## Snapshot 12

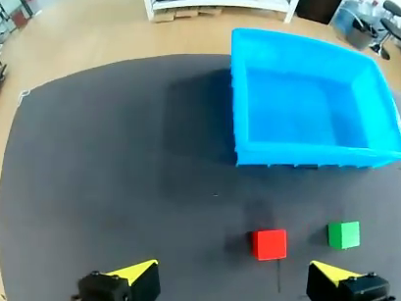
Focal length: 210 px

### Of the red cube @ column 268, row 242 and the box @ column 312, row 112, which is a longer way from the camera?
box

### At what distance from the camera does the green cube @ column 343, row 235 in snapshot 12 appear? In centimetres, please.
17.2

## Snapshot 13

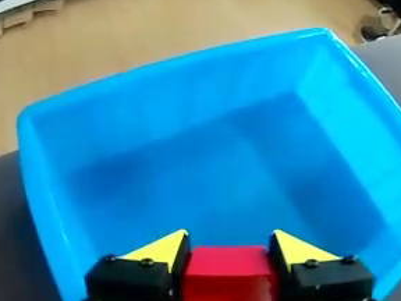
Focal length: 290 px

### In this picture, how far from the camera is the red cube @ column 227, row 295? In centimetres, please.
8.7

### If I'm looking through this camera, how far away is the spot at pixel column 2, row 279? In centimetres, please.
15.4

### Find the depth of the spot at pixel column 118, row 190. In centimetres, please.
18.8

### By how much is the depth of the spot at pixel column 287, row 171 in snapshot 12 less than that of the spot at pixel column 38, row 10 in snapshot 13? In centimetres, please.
100.4

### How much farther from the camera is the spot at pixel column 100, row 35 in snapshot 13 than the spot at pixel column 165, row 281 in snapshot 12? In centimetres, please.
105.1

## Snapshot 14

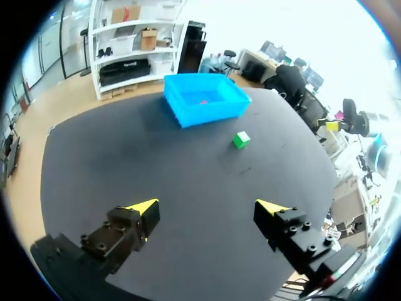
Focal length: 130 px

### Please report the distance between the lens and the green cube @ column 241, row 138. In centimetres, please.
32.3

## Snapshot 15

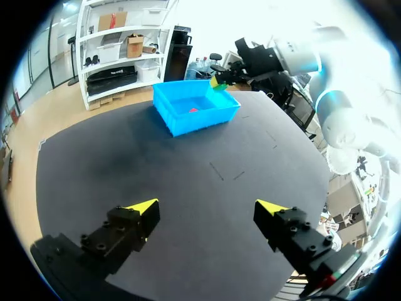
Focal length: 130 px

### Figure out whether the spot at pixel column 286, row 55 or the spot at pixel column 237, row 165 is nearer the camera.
spot at pixel column 286, row 55

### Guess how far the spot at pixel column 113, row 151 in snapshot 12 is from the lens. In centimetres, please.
25.6

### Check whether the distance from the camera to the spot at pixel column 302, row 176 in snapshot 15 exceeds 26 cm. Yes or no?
yes

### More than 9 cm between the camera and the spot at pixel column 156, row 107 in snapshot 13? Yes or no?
yes

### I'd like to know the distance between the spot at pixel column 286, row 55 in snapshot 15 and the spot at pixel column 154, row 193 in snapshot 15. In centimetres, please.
36.4

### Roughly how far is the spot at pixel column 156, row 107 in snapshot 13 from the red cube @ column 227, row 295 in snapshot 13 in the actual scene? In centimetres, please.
12.2

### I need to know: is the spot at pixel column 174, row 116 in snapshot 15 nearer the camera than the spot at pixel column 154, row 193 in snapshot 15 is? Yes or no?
no

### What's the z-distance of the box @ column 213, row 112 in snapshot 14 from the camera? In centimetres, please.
33.3

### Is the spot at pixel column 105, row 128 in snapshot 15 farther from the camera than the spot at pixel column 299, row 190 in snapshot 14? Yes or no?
no

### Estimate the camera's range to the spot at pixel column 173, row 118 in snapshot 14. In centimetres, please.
33.9

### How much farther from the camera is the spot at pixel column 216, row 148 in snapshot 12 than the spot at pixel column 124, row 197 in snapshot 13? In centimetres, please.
6.1

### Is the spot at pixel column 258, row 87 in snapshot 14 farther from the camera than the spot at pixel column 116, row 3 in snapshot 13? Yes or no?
yes

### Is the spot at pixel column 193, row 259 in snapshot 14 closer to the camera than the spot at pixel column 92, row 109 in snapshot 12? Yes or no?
yes

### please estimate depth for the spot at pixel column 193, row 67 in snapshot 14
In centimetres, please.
175.6

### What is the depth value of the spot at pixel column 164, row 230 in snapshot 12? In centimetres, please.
21.7

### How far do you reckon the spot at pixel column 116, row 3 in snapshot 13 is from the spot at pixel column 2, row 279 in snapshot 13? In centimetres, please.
152.4

